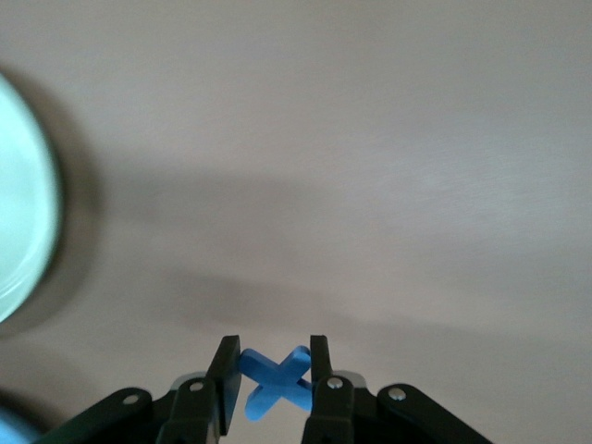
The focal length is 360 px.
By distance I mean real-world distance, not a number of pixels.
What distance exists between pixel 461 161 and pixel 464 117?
28mm

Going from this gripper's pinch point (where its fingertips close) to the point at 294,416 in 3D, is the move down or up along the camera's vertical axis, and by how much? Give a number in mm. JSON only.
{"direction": "down", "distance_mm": 78}

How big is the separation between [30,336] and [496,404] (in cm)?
33.4

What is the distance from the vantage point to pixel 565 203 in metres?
0.23

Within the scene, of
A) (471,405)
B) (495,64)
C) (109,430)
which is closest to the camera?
(109,430)

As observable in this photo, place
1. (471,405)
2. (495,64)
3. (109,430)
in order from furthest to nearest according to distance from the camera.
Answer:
(471,405) → (495,64) → (109,430)

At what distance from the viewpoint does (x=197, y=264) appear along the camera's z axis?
24.4 centimetres

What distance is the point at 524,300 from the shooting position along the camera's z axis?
23.6cm

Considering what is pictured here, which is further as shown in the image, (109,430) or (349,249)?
(349,249)

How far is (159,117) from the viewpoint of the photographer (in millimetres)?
235

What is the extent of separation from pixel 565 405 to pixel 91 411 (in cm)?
28.9

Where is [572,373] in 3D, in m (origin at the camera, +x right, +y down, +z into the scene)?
(0.185, 0.101, 0.240)

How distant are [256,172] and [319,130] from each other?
0.05m

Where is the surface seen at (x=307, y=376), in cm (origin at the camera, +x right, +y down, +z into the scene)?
(0.5, 7.2, 16.9)

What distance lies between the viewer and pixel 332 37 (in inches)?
8.79

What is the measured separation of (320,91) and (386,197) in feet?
0.26

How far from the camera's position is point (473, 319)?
9.41 inches

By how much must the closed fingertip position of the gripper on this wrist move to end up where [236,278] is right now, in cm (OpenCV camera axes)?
(-3.1, -2.2, 8.0)

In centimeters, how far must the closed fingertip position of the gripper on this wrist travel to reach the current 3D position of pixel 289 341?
8.7

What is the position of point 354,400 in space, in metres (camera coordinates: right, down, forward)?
(0.018, 0.055, 0.111)

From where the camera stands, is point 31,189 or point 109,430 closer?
point 109,430

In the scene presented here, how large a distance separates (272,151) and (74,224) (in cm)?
14.7

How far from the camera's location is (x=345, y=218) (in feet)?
0.77

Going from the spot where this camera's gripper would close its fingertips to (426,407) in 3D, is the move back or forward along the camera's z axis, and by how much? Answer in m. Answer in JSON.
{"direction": "back", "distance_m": 0.062}

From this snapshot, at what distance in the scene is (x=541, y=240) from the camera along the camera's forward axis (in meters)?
0.23

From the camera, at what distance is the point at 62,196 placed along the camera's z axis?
24.3 centimetres

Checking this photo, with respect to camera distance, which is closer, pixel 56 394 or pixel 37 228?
pixel 37 228
